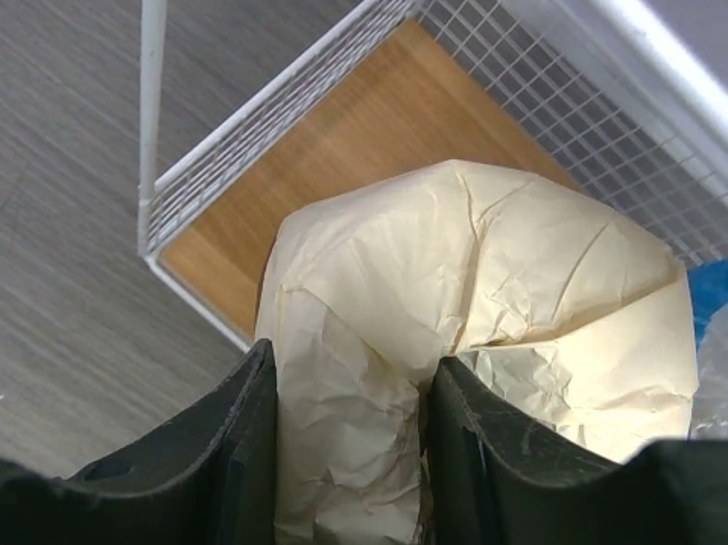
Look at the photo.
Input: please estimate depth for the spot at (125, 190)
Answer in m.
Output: 0.271
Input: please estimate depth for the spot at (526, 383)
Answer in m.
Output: 0.125
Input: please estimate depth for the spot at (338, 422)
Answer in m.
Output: 0.113
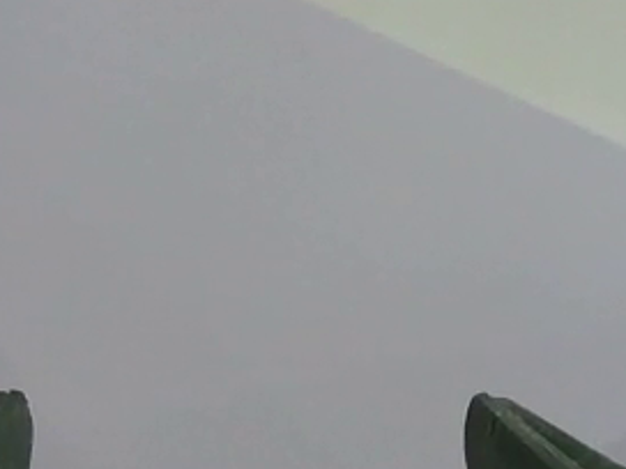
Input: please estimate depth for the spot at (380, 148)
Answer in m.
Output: 0.726
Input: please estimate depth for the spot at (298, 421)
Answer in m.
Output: 0.718
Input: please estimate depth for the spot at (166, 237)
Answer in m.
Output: 0.661
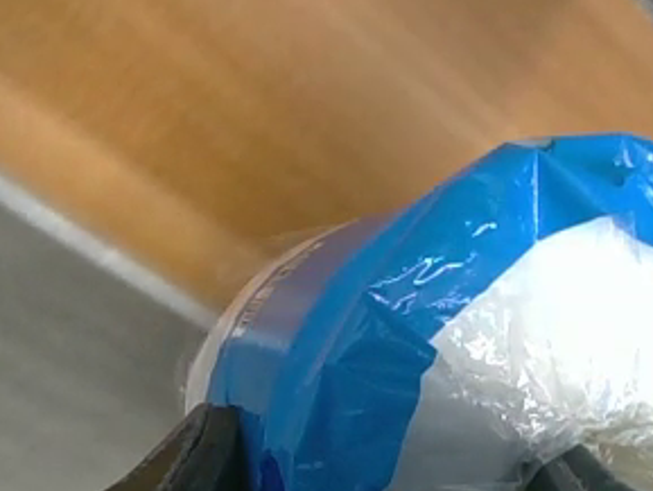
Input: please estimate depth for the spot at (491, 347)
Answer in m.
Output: 0.113
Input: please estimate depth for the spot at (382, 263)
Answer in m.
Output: 0.113
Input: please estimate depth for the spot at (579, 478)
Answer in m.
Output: 0.106
